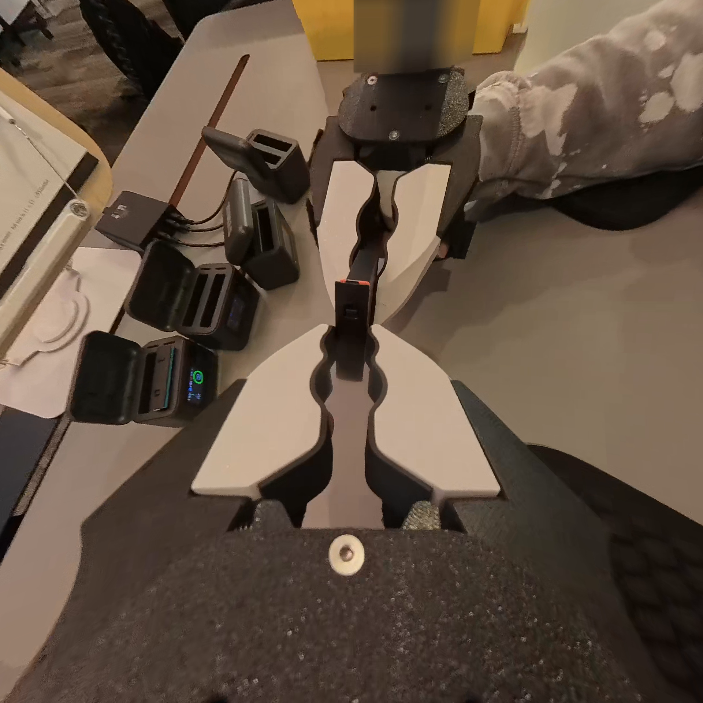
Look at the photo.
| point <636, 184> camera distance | 252mm |
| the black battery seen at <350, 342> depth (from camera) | 138mm |
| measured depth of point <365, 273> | 138mm |
